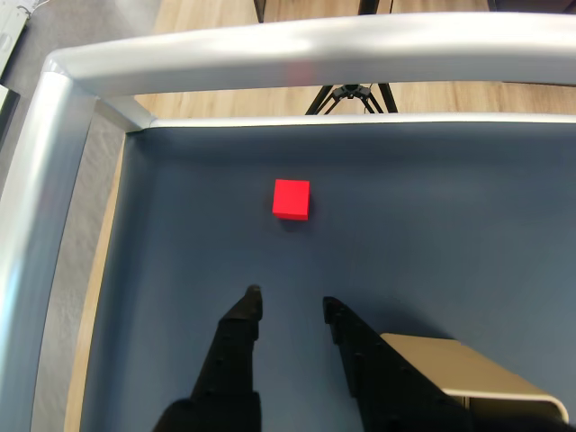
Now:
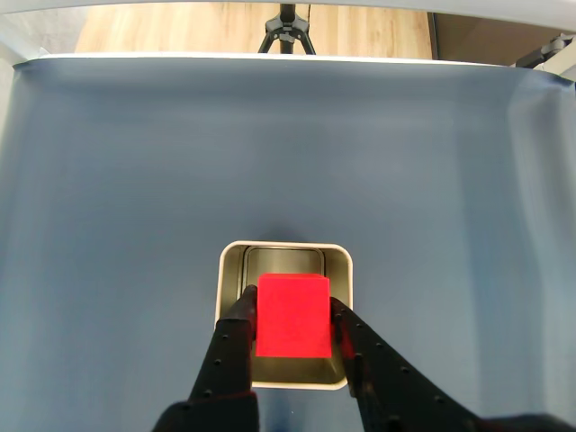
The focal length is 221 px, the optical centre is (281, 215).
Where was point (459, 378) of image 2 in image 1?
out of view
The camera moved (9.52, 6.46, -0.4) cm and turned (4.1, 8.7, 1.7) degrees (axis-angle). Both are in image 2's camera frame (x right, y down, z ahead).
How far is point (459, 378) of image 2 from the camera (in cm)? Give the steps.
Same point in image 1: out of view, so can't triangulate
Estimated depth ≈ 19.0 cm
